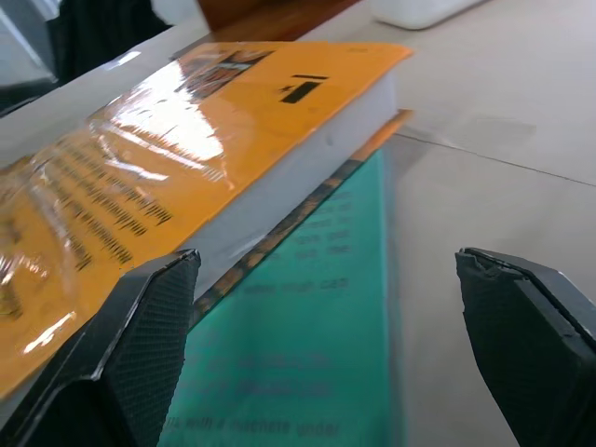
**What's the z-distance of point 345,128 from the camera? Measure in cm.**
16.1

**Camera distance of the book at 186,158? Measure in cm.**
16.0

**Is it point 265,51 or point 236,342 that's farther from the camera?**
point 265,51

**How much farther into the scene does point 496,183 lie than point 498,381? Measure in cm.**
6.4

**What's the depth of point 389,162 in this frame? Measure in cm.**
16.5

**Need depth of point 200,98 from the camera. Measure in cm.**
21.3

